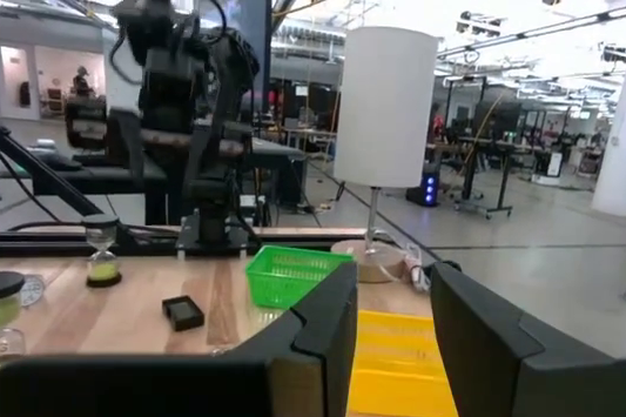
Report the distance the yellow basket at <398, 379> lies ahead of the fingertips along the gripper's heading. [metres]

0.178

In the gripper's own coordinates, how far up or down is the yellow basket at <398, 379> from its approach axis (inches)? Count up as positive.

-8.2

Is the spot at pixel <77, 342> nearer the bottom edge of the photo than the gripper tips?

yes

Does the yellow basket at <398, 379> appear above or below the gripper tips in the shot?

below

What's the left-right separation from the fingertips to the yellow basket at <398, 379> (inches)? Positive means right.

1.0

